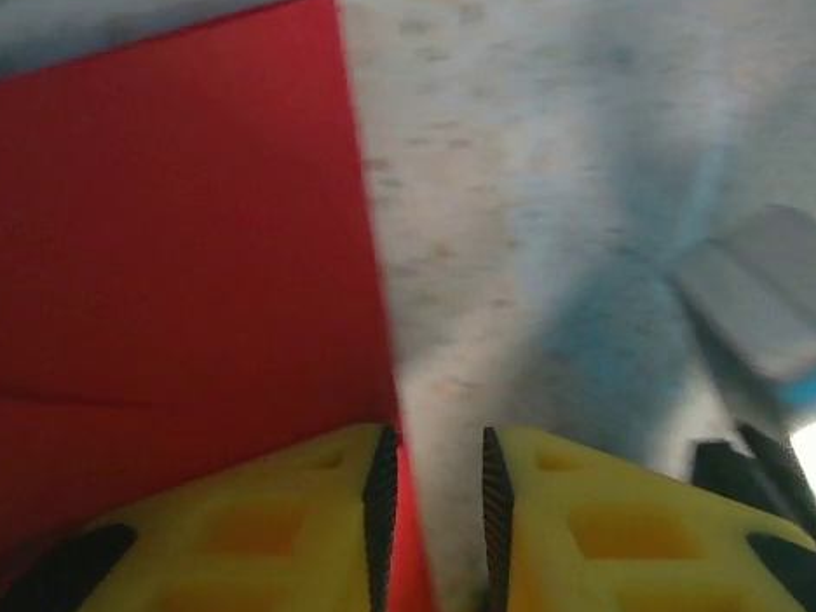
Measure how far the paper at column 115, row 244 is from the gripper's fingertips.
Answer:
5.2 centimetres
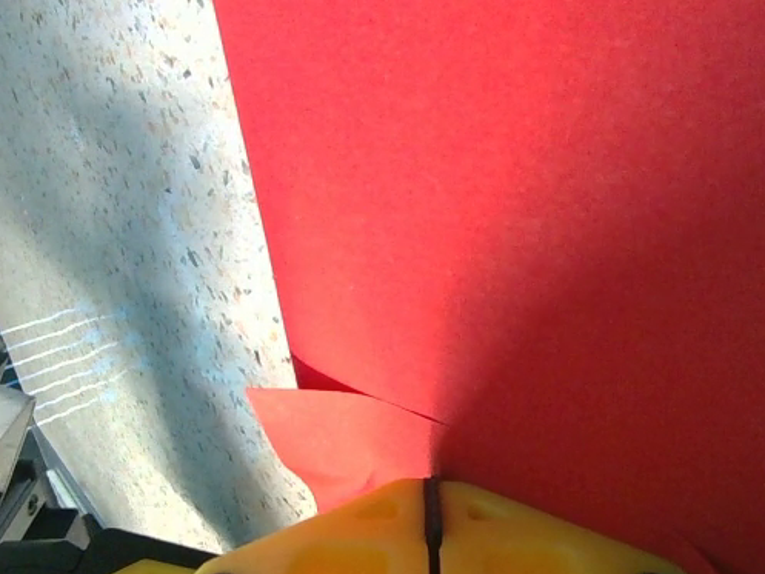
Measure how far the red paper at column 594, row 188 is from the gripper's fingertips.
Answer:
5.8 centimetres
